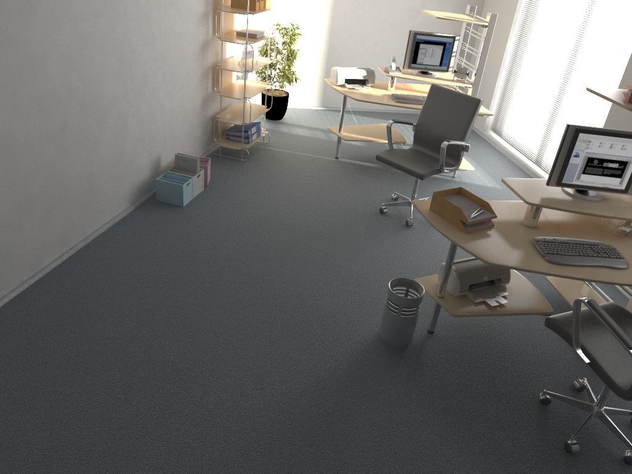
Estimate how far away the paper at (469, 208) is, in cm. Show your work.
Opposite edges: (444, 196), (485, 220)
Actual size: about 27.0 cm
Size in pixels = sqrt((485 - 444)^2 + (220 - 196)^2) = 48 px
Focal length: about 550 px
Depth = focal length * actual size / size in pixels = 550 * 27.0 / 48 = 309.4 cm
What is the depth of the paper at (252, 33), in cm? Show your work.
Opposite edges: (236, 31), (266, 34)
Actual size: about 28.6 cm
Size in pixels = sqrt((266 - 236)^2 + (34 - 31)^2) = 30 px
Depth = focal length * actual size / size in pixels = 550 * 28.6 / 30 = 524.3 cm
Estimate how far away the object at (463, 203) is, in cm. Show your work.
Opposite edges: (432, 195), (496, 216)
Actual size: about 38.8 cm
Size in pixels = sqrt((496 - 432)^2 + (216 - 195)^2) = 67 px
Depth = focal length * actual size / size in pixels = 550 * 38.8 / 67 = 318.5 cm
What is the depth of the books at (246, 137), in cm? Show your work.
Opposite edges: (225, 137), (260, 135)
Actual size: about 36.1 cm
Size in pixels = sqrt((260 - 225)^2 + (137 - 135)^2) = 35 px
Depth = focal length * actual size / size in pixels = 550 * 36.1 / 35 = 567.3 cm
